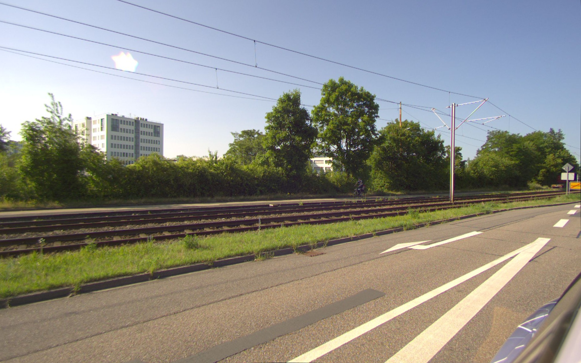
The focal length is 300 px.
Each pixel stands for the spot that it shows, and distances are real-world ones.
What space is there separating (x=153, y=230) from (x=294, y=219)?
549cm

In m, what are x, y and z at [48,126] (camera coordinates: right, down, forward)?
(-13.21, -2.74, 16.70)

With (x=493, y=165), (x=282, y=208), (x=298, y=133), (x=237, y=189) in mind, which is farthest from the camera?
(x=493, y=165)

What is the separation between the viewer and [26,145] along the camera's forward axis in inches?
631

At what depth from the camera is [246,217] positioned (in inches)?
502

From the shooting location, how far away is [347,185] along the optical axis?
3134 cm

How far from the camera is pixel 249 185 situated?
24056 mm

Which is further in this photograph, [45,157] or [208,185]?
[208,185]

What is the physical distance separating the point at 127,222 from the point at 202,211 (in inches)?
144

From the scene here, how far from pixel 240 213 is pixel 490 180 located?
57.0m

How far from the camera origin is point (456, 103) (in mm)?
22853

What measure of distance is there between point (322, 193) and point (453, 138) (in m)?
11.9

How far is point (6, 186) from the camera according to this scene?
17.9m

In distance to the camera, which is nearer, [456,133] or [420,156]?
[456,133]

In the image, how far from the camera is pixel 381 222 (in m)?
10.2

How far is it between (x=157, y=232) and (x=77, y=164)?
11.9 m

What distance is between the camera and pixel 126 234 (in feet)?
28.5

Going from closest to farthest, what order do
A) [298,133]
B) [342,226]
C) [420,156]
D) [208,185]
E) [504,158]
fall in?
[342,226] → [208,185] → [298,133] → [420,156] → [504,158]

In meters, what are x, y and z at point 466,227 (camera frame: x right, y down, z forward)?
(5.98, 1.57, 10.02)

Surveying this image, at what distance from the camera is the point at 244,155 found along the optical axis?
77.4 meters

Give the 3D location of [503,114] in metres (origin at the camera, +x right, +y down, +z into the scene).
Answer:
(14.68, -4.11, 20.30)

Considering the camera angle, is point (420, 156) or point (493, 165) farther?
point (493, 165)

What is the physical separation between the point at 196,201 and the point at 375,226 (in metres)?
14.4
